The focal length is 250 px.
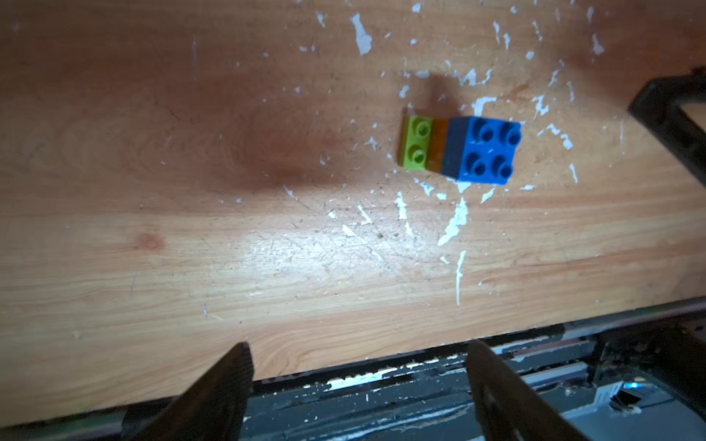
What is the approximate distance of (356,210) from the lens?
6.89 inches

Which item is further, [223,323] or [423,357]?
[423,357]

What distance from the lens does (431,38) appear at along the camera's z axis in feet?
0.508

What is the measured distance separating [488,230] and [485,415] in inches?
5.89

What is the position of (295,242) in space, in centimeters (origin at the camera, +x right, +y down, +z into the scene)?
(-4.3, 1.9, 17.2)

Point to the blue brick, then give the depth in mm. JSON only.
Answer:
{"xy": [488, 148], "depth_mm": 129}

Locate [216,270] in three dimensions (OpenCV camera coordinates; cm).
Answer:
(-9.4, 3.6, 16.6)

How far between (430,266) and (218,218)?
16.0cm

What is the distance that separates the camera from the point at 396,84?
15.8 centimetres

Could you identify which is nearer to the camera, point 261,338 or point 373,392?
point 261,338

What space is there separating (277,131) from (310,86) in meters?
0.032

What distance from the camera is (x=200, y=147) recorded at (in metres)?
0.144

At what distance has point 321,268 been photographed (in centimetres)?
18.2

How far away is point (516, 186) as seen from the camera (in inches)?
7.81

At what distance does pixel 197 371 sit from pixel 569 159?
330 millimetres

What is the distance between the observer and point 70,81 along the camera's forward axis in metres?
0.124

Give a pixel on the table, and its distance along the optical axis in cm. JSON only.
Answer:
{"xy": [114, 274], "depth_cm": 15.3}

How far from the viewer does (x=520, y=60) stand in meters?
0.171

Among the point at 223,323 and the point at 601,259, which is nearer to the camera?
the point at 223,323
